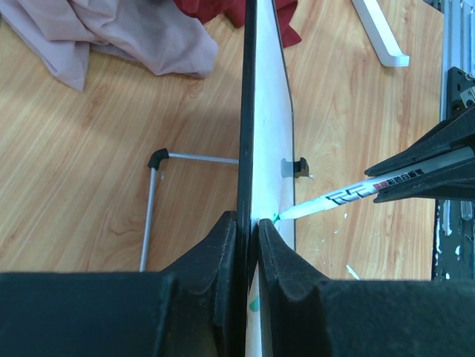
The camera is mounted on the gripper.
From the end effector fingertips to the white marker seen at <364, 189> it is 0.086 metres.
